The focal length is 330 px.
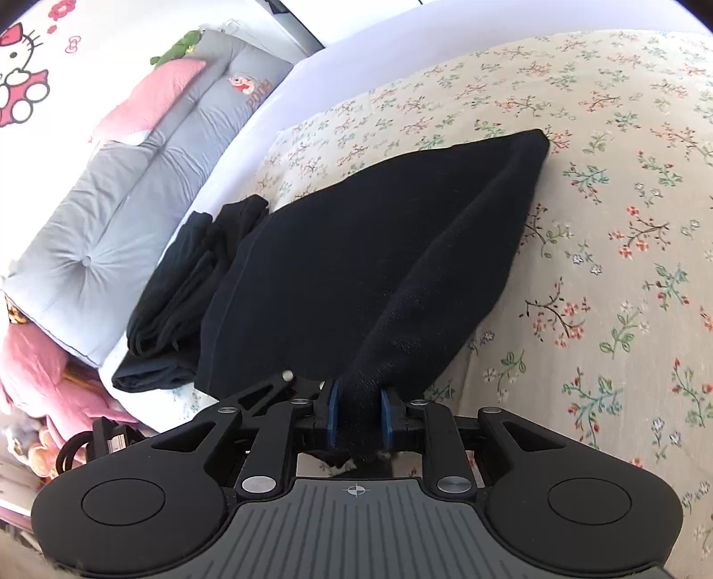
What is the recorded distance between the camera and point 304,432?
8.6 cm

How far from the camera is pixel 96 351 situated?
0.792 meters

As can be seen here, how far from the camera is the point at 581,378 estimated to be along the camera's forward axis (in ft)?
0.613

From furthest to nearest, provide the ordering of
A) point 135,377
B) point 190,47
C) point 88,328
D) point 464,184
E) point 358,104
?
point 190,47
point 88,328
point 358,104
point 135,377
point 464,184

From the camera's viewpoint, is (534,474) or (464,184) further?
(464,184)

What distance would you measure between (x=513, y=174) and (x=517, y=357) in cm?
13.2

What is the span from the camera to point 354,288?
30.0 centimetres

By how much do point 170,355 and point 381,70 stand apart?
72.3 cm

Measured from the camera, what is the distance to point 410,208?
0.995 ft

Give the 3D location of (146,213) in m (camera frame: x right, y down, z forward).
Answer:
(-0.692, -0.318, 0.889)

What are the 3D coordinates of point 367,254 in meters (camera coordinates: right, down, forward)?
(0.006, -0.053, 0.312)

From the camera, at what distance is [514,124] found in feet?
1.029

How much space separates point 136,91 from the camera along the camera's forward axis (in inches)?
32.93

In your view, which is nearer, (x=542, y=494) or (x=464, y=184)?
(x=542, y=494)

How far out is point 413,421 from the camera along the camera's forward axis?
90mm

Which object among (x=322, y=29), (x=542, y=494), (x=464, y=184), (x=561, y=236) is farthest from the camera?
(x=322, y=29)

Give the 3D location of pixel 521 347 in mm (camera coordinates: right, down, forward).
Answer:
(117, 26, 223)

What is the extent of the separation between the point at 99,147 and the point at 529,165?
1.296 meters

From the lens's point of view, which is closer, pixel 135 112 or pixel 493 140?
pixel 493 140

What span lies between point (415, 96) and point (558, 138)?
287 mm

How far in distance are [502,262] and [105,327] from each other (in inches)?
41.90

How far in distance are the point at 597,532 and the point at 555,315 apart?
20.9 centimetres

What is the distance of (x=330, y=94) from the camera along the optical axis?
70.9 cm
